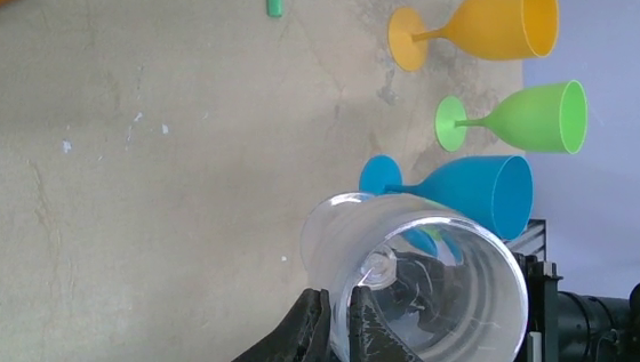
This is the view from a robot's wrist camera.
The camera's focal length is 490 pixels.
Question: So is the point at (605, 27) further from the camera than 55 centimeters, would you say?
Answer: yes

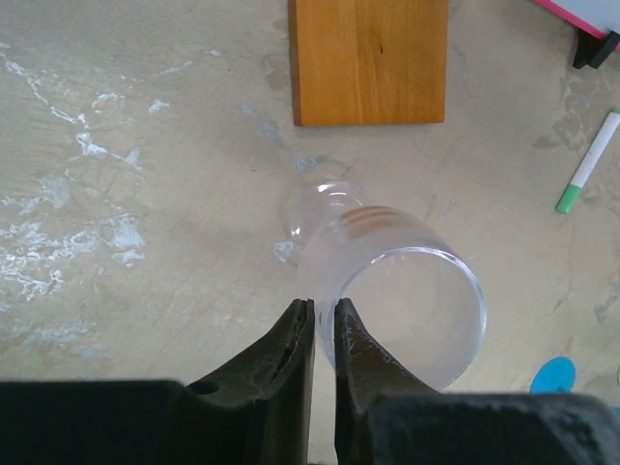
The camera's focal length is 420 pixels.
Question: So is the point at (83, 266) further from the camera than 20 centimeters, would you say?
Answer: yes

